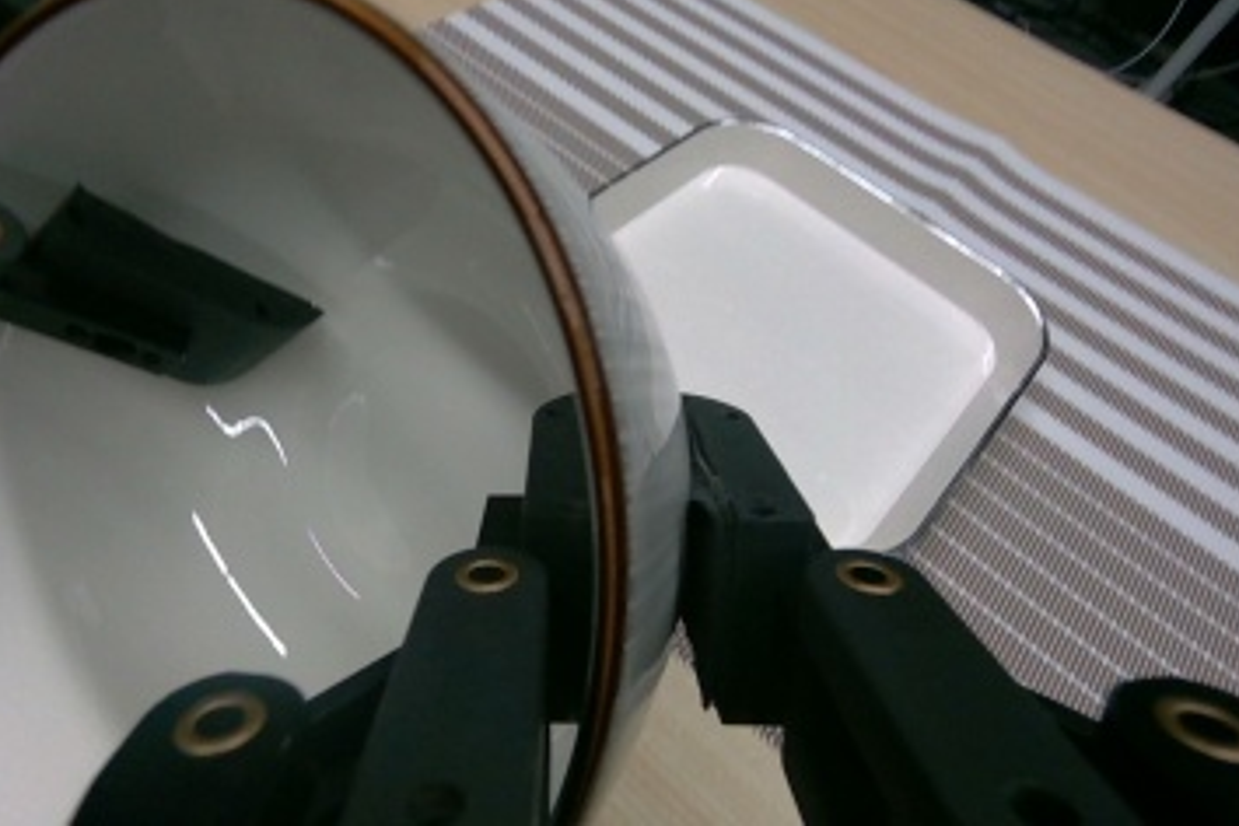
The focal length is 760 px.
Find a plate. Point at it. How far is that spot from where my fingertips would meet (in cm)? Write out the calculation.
Where the fingertips would meet: pixel (629, 449), depth ≈ 11.2 cm
Plate: pixel (841, 323), depth ≈ 27.5 cm
Ahead = object depth - fingertip depth = 27.5 - 11.2 = 16.3 cm
Right of the fingertips ≈ 9.0 cm
Down from the fingertips ≈ -3.6 cm
Total distance = √(ahead² + right² + down²) = √(16.3² + 9.0² + (-3.6)²) = 19.0 cm
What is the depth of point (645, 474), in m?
0.074
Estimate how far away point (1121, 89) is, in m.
0.414
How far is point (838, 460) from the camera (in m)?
0.242
